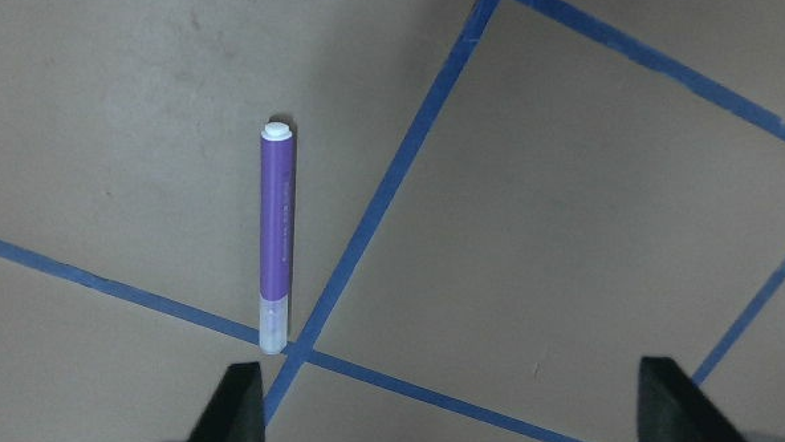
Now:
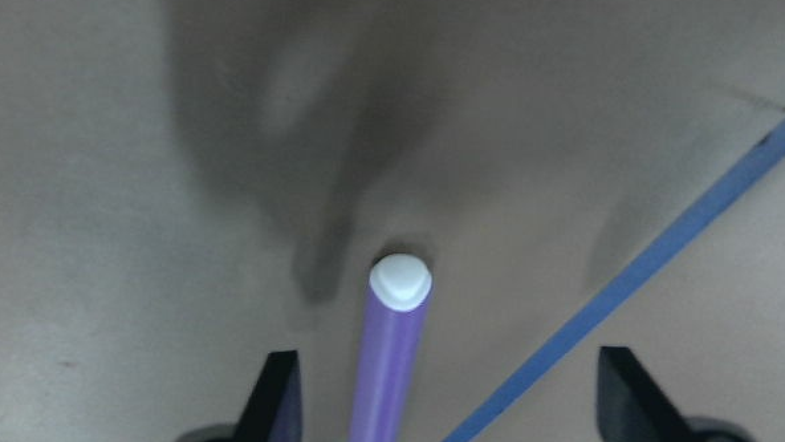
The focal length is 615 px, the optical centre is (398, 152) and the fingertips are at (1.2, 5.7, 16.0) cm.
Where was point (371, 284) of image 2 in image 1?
[262, 132]
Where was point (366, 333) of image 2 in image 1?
[263, 154]
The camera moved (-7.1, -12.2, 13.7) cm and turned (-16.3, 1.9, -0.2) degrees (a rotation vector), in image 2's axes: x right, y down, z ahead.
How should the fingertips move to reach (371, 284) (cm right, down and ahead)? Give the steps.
Match in image 1: (262, 132)
Lens distortion: small
With the camera's turn undone = (262, 132) rotated by (16.3, -1.9, 0.2) degrees = (233, -51)
Disparity in y = -51 - 284 = -335 px
Pixels from centre = -51 - 152 = -203 px
Depth = (focal length * move down - pixels from centre * move ahead) / disparity = (615 * (-12.2) - (-203) * 13.7) / (-335) = (-7503 - (-2781.1)) / (-335) = -4721.9 / (-335) = 14.1 cm
Right of the camera = (x - centre x) * depth / focal length = (371 - 398) * 14.1 / 615 = -0.6 cm
Down from the camera = (y - centre y) * depth / focal length = (284 - 152) * 14.1 / 615 = 3.0 cm
Offset = (right, down, depth) - fingertips = (-0.6, 3.0, 14.1) - (1.2, 5.7, 16.0) = (-1.8, -2.7, -1.9) cm
Would the fingertips close on that exact spot? no
